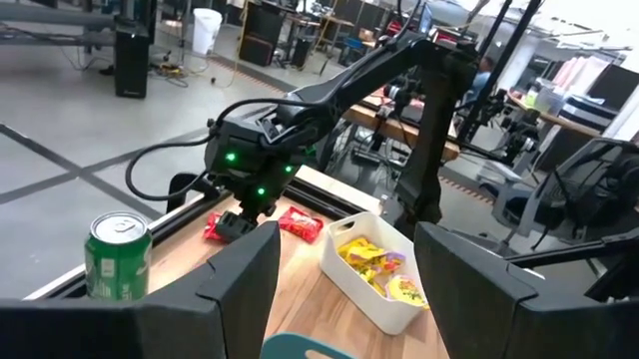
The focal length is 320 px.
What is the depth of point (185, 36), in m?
4.87
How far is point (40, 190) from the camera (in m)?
1.70
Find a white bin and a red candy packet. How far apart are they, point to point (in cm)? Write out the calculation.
White bin: at (391, 314), depth: about 47.4 cm
Red candy packet: at (298, 223), depth: about 65.3 cm
Gap across the image: about 18.7 cm
Depth gap = 65.3 - 47.4 = 17.9 cm
Straight-line distance = sqrt(gap across the image^2 + depth gap^2) = sqrt(18.7^2 + 17.9^2) = 25.9 cm
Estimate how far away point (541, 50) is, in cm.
415.9
